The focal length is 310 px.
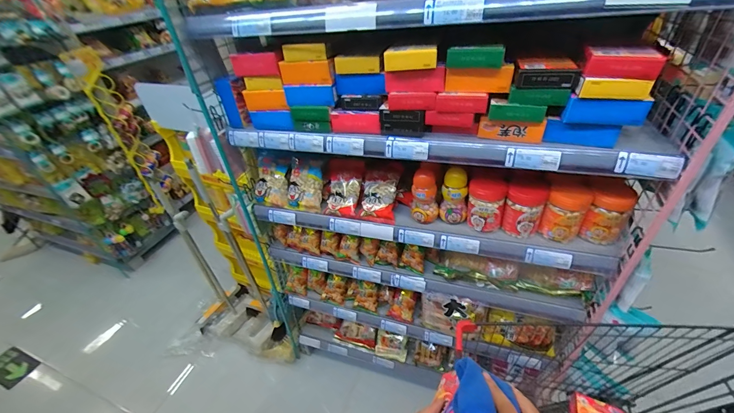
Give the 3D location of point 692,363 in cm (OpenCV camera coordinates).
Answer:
(80.2, 38.7, 77.0)

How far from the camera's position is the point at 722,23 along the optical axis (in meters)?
0.493

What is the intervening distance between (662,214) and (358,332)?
3.840 ft

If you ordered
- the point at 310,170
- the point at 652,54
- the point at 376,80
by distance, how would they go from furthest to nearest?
the point at 310,170 > the point at 376,80 > the point at 652,54

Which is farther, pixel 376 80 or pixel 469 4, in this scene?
pixel 376 80

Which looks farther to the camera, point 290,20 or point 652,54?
point 290,20

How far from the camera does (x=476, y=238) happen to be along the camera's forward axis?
77.7 centimetres

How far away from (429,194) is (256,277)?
1.280m

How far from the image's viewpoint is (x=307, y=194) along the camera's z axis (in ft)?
2.994

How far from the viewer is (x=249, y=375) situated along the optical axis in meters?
1.625

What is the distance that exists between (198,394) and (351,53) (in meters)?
1.886

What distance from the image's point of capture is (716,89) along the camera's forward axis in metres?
0.480

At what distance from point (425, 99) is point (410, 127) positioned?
2.85 inches

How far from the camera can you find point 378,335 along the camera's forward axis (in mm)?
1353

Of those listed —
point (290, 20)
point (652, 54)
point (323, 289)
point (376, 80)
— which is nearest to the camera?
point (652, 54)

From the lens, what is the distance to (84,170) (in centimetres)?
221.6

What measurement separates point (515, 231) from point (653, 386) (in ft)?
1.999

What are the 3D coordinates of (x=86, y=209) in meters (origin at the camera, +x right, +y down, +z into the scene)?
(-1.938, 0.023, 2.157)

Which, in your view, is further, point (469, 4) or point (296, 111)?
point (296, 111)

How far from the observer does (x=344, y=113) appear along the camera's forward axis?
0.709 m

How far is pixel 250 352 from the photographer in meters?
1.639

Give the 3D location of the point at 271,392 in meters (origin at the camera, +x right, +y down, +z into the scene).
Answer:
(-0.482, 0.937, 1.571)

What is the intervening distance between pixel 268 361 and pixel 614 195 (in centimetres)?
159.5
